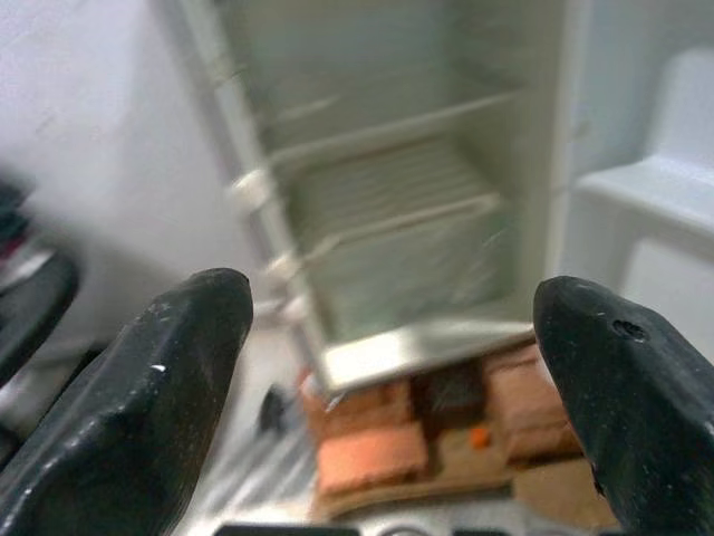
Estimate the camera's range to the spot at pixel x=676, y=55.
16.7in
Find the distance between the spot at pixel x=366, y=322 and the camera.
33.1in
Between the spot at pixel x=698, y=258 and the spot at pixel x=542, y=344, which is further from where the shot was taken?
The spot at pixel x=698, y=258
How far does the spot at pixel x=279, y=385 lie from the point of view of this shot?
42.9in
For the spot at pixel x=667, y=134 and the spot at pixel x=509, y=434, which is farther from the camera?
The spot at pixel x=509, y=434
